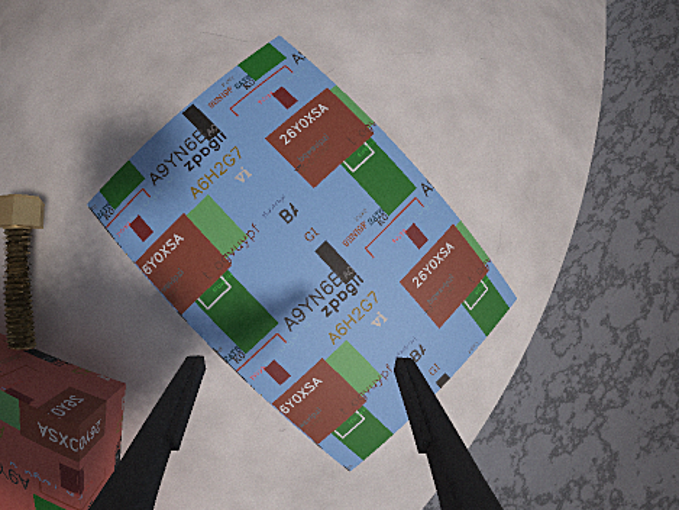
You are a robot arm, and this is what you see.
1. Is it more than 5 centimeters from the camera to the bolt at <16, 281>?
yes
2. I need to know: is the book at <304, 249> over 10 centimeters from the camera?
yes
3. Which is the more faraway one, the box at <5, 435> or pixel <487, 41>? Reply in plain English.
Pixel <487, 41>, by depth.
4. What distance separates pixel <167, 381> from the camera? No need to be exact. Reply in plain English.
17 centimeters or so.
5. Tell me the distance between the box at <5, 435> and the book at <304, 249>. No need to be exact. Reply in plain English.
It comes to 19 centimeters.
